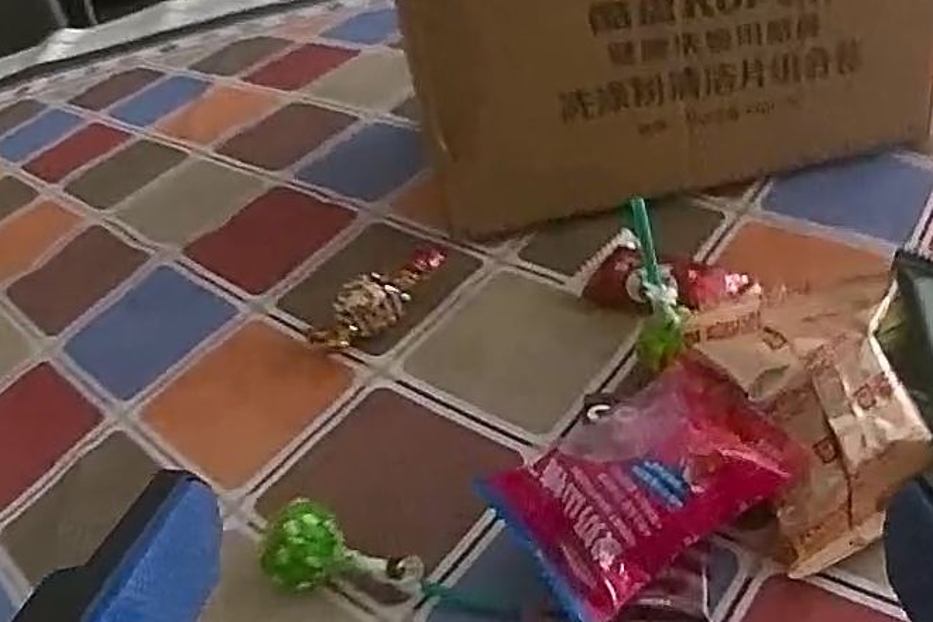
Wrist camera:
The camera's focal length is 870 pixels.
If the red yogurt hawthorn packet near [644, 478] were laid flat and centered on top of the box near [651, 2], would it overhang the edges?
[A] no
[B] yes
A
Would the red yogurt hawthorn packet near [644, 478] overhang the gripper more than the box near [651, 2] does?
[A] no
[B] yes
A
